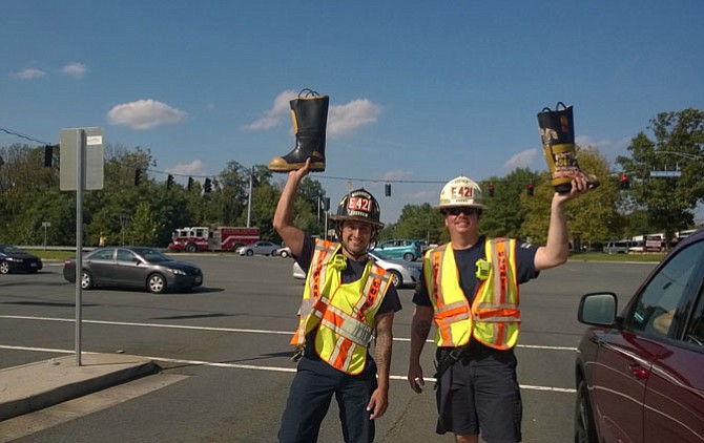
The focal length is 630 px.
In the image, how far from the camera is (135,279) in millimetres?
19203

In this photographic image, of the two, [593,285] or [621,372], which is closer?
[621,372]

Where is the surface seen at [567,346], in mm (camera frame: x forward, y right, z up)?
(10055, 3445, -2003)

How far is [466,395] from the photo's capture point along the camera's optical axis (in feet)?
11.1

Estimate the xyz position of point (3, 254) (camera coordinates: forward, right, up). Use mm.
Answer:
(27594, -15252, -1449)

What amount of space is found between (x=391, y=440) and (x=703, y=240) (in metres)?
3.25

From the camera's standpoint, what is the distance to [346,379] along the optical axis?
3408 millimetres

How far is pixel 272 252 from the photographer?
6103 centimetres

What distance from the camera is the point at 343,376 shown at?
11.1 feet

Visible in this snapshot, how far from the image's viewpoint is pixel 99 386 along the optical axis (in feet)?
22.9

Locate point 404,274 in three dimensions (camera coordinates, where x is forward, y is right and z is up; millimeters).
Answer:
(21250, 1754, -1789)

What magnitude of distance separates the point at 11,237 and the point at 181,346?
225 ft

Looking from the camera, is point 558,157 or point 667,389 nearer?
point 667,389

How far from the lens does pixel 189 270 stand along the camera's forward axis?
63.4 ft

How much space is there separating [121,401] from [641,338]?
5.23 meters

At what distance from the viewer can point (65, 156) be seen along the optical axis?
7941 mm

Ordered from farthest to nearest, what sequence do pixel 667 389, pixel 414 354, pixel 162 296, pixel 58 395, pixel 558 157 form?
1. pixel 162 296
2. pixel 58 395
3. pixel 414 354
4. pixel 558 157
5. pixel 667 389

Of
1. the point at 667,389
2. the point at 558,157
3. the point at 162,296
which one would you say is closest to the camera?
the point at 667,389

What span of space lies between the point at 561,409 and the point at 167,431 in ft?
12.4

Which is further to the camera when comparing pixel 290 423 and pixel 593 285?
pixel 593 285

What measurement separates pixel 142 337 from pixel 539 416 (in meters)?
6.94

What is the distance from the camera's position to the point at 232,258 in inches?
1944

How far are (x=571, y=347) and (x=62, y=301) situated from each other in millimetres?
12451
